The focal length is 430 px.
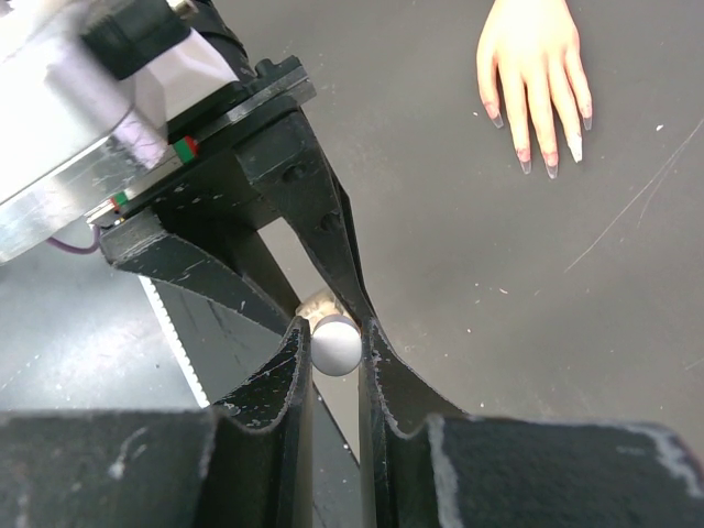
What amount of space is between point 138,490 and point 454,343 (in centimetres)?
40.1

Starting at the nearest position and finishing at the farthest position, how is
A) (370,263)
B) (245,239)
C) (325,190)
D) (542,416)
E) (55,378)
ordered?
(325,190) < (245,239) < (542,416) < (370,263) < (55,378)

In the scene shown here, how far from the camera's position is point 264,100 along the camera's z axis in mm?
124

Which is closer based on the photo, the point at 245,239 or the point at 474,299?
the point at 245,239

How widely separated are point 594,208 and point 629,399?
0.170 meters

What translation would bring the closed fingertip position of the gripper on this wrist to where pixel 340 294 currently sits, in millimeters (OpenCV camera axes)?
(-1, -9, 29)

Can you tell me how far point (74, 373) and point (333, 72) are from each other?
18.76 inches

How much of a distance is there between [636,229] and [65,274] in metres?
0.644

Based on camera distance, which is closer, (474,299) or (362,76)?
(474,299)

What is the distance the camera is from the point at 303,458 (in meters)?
0.081

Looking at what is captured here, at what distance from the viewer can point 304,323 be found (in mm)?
136

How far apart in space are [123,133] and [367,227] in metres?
0.380

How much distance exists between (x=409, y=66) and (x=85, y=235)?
0.445 m

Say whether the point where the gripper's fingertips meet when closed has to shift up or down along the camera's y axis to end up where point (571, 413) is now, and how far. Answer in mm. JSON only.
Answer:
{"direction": "down", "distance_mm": 108}

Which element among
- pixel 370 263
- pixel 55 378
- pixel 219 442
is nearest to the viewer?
pixel 219 442

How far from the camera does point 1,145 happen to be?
0.066m

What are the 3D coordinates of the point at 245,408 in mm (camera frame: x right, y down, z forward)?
(-19, 25, 76)

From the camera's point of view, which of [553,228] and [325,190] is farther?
[553,228]

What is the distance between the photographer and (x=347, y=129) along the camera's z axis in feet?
1.523

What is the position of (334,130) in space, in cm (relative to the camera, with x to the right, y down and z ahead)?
(-1.8, -14.9, 46.8)

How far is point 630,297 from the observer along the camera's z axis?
0.374 metres

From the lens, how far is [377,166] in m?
0.450

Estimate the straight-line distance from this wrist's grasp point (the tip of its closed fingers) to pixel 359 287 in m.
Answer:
0.033

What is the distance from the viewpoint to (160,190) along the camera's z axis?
124 mm

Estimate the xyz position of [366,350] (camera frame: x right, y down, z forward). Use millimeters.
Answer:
(4, 22, 114)

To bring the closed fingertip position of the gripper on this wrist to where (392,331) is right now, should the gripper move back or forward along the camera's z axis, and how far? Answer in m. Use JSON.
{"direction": "forward", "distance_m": 0.280}

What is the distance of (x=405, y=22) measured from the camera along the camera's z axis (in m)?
0.457
